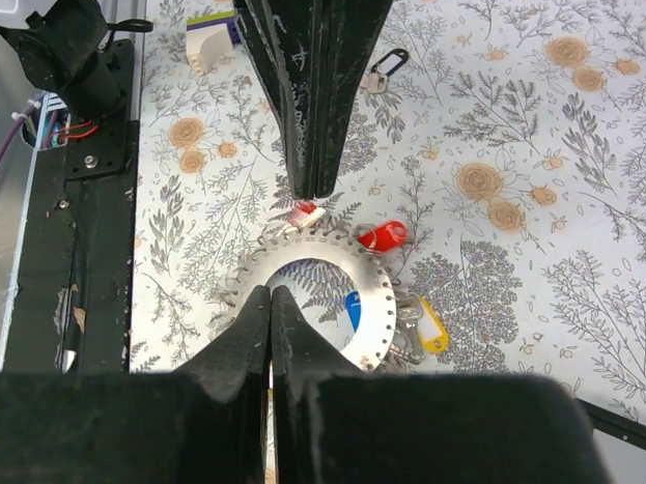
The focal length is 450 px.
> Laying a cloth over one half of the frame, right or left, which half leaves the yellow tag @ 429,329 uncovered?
left
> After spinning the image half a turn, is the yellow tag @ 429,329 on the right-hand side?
no
